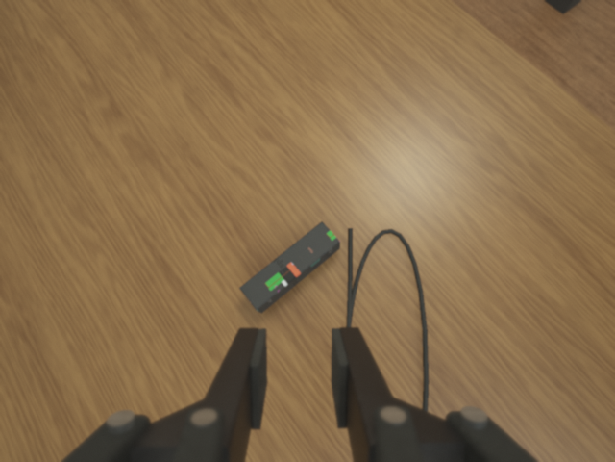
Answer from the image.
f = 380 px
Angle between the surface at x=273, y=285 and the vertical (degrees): 90
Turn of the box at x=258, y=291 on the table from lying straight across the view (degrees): 39
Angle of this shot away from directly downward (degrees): 19
